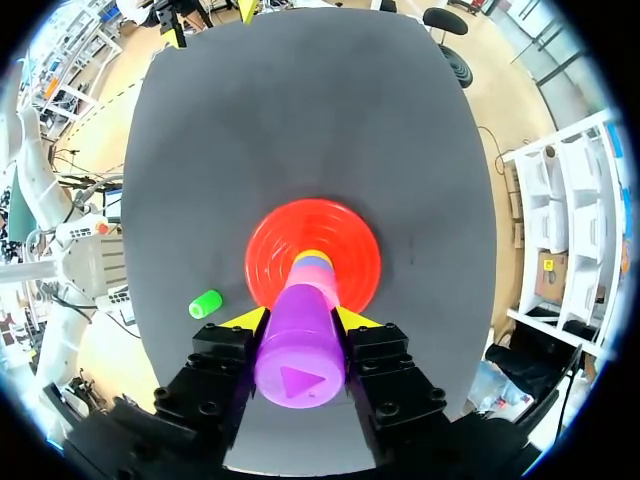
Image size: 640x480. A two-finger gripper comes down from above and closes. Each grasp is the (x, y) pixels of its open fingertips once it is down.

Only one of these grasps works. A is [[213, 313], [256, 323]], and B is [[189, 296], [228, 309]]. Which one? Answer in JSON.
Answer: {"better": "B", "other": "finger_hits_object"}

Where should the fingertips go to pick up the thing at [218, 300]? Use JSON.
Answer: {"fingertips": [[199, 288], [217, 316]]}

